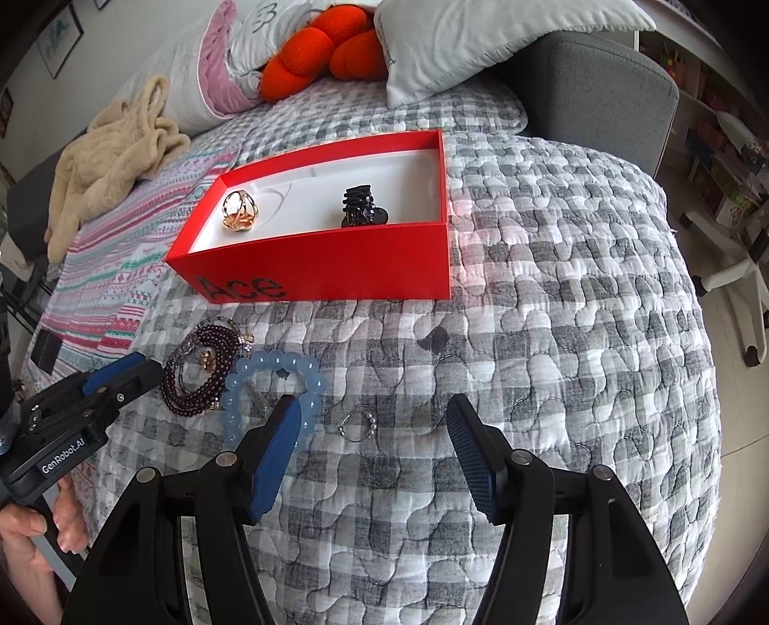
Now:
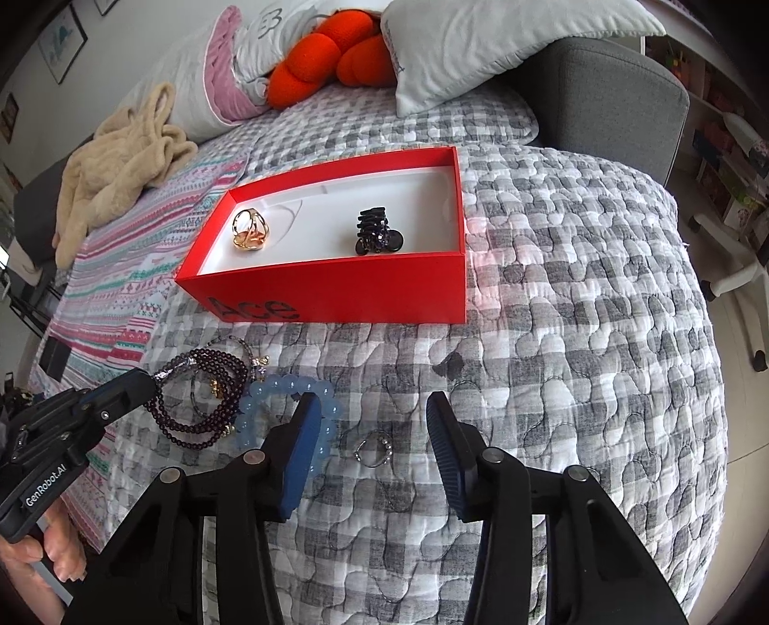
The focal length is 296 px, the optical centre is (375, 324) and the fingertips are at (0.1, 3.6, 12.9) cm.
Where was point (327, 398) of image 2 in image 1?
[312, 373]
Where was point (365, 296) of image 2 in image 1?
[351, 271]
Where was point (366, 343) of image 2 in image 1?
[352, 319]
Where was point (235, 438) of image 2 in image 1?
[221, 416]
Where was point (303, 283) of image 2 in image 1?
[291, 258]
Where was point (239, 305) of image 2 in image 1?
[228, 284]
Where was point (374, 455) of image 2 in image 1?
[358, 430]
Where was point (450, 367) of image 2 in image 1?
[434, 341]
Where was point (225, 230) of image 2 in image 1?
[216, 212]
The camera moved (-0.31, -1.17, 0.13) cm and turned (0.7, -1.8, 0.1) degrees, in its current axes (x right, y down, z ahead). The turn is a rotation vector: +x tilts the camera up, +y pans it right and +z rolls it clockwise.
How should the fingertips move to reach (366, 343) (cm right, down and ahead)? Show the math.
In image 1: (352, 319)
Lens distortion: small
Corrected for the turn = (352, 319) rotated by (-0.7, 1.8, -0.1) degrees = (361, 323)
Disparity in y = 323 − 343 = -20 px
Pixels from centre = 323 − 324 = -1 px
Depth = (focal length × move down − pixels from centre × move ahead) / disparity = (296 × (-1.17) − (-1) × 0.13) / (-20) = (-346.32 − (-0.13)) / (-20) = -346.19 / (-20) = 17.3 cm
Right of the camera = (x − centre x) × depth / focal length = (366 − 375) × 17.3 / 296 = -0.5 cm
Down from the camera = (y − centre y) × depth / focal length = (343 − 324) × 17.3 / 296 = 1.1 cm
From the fingertips = (right, down, depth) − fingertips = (-0.5, 1.1, 17.3) − (0.1, 3.6, 12.9) = (-0.6, -2.5, 4.4) cm
Between the fingers? no
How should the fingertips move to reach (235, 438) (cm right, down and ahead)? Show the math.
In image 1: (221, 416)
Lens distortion: too large to triangulate
Estimated depth ≈ 15.9 cm
Right of the camera ≈ -8.7 cm
Down from the camera ≈ 7.1 cm
From the fingertips = (right, down, depth) − fingertips = (-8.7, 7.1, 15.9) − (0.1, 3.6, 12.9) = (-8.8, 3.5, 3.0) cm
Between the fingers? no
